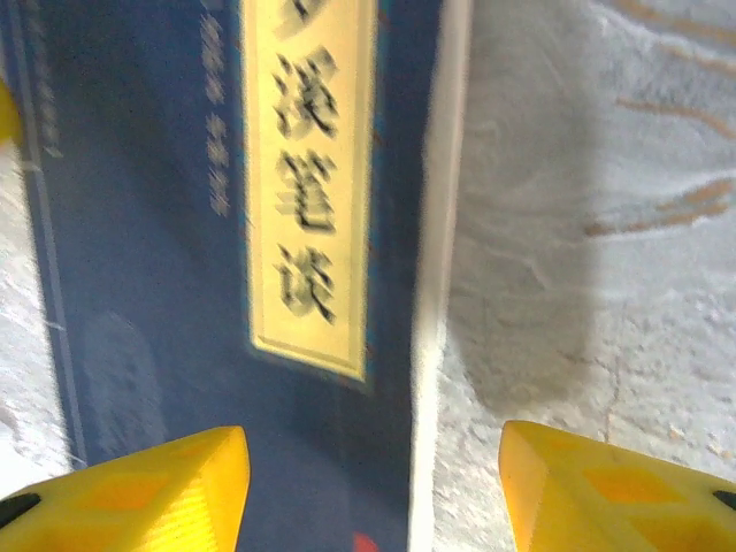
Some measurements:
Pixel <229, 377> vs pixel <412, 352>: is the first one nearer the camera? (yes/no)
No.
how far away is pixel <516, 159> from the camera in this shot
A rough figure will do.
Approx. 84 millimetres.
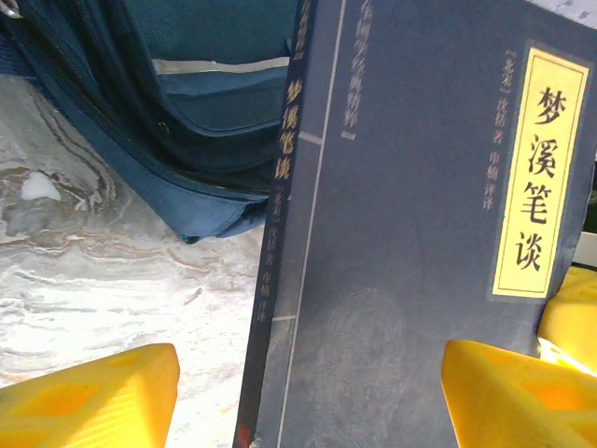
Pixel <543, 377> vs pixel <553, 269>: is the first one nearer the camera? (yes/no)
Yes.
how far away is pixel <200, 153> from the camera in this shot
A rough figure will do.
Approx. 282 millimetres.
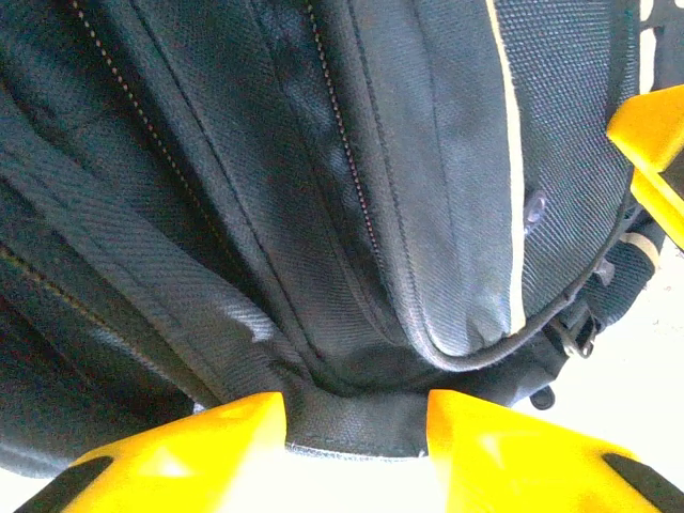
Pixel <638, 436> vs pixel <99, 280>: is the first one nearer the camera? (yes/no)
No.
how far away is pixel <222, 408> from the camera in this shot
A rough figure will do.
Approx. 81 millimetres.
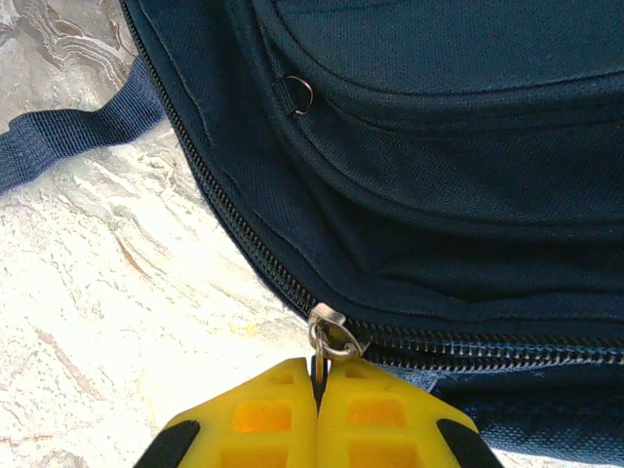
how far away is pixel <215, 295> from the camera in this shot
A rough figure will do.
Approx. 165 millimetres.
